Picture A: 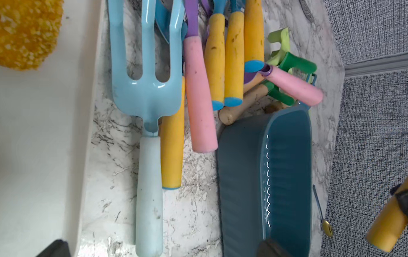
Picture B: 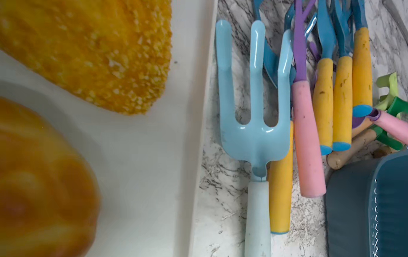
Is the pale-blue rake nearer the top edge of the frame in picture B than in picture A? no
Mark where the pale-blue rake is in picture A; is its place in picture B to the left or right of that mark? right
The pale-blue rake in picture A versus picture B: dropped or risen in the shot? risen
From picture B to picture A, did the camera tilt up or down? down
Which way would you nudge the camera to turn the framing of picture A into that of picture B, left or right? left
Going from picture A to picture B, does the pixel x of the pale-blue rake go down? no
